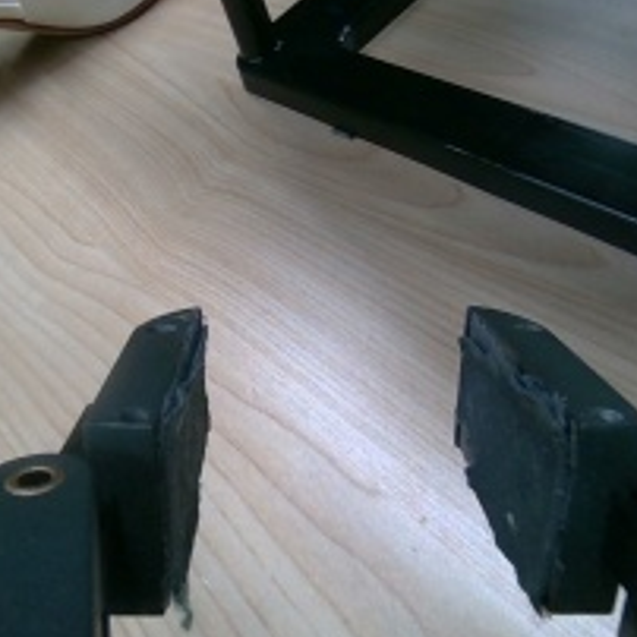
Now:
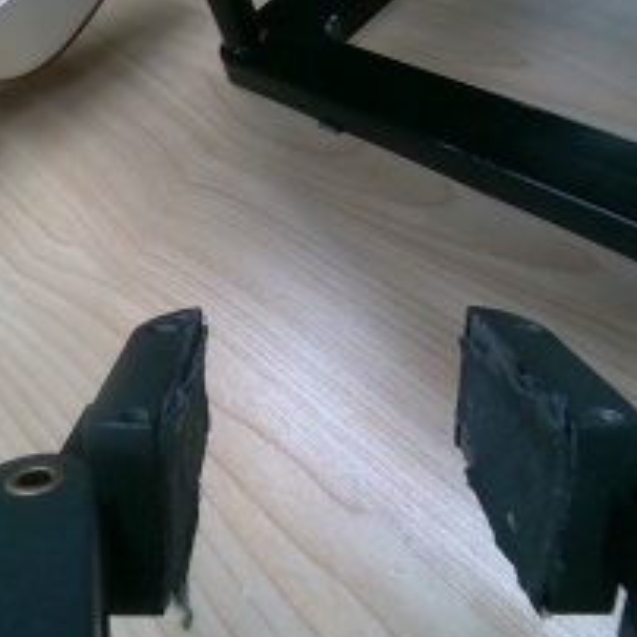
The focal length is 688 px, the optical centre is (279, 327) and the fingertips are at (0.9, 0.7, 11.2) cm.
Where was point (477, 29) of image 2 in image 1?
[484, 39]
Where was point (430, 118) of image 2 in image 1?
[440, 123]
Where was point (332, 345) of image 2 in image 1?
[348, 338]
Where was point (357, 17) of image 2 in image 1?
[369, 28]
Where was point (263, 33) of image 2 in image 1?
[278, 43]
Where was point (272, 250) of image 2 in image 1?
[289, 250]
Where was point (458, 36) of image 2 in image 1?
[466, 45]
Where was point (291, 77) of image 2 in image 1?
[306, 85]
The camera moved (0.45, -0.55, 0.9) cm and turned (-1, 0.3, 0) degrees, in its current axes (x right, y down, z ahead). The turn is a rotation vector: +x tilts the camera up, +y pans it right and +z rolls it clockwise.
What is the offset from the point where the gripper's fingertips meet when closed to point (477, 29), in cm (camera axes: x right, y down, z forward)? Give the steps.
Same point in image 1: (484, 39)
Lens distortion: small
Corrected for the turn = (484, 39) rotated by (1, -0.3, 0) degrees = (482, 25)
Parallax in x = 482 - 477 = 5 px, too small to triangulate
Depth by eye: about 25.9 cm
Right of the camera = (x - centre x) * depth / focal length = (477 - 279) * 25.9 / 688 = 7.5 cm
Down from the camera = (y - centre y) * depth / focal length = (29 - 327) * 25.9 / 688 = -11.2 cm
Offset = (right, down, depth) - fingertips = (7.5, -11.2, 25.9) - (0.9, 0.7, 11.2) = (6.6, -11.9, 14.7) cm
Is that point where the fingertips would close? no
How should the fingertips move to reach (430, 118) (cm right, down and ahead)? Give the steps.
Same point in image 1: (440, 123)
Lens distortion: small
Corrected for the turn = (440, 123) rotated by (1, -0.3, 0) degrees = (437, 110)
Parallax in y = 110 - 118 = -8 px, too small to triangulate
Depth by eye: about 22.4 cm
Right of the camera = (x - centre x) * depth / focal length = (430 - 279) * 22.4 / 688 = 4.9 cm
Down from the camera = (y - centre y) * depth / focal length = (118 - 327) * 22.4 / 688 = -6.8 cm
Offset = (right, down, depth) - fingertips = (4.9, -6.8, 22.4) - (0.9, 0.7, 11.2) = (4.0, -7.5, 11.2) cm
Is that point where the fingertips would close? no
